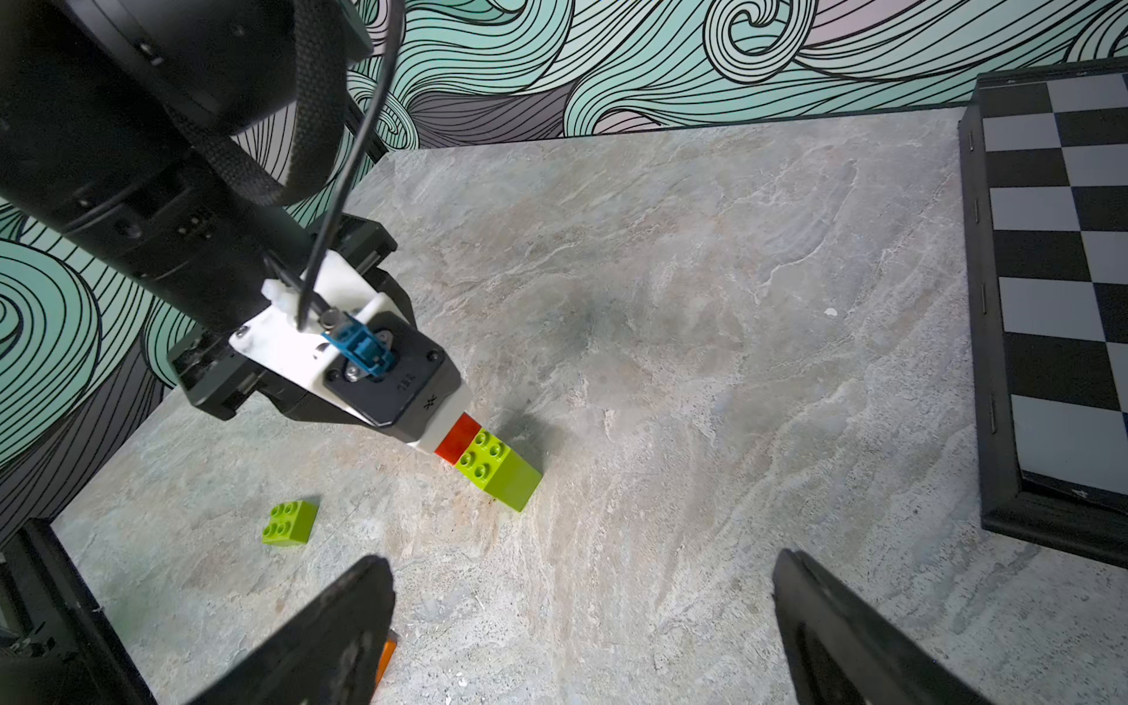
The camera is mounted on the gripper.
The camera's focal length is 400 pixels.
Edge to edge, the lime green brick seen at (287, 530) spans 1.6 in.
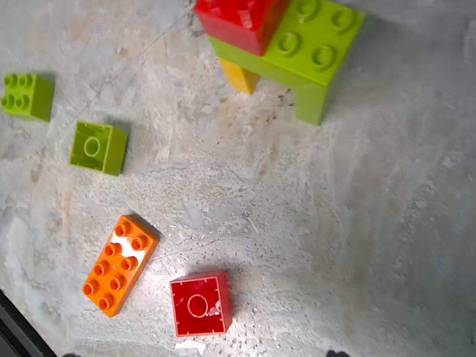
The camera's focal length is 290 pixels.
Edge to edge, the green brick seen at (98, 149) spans 1.5 in.
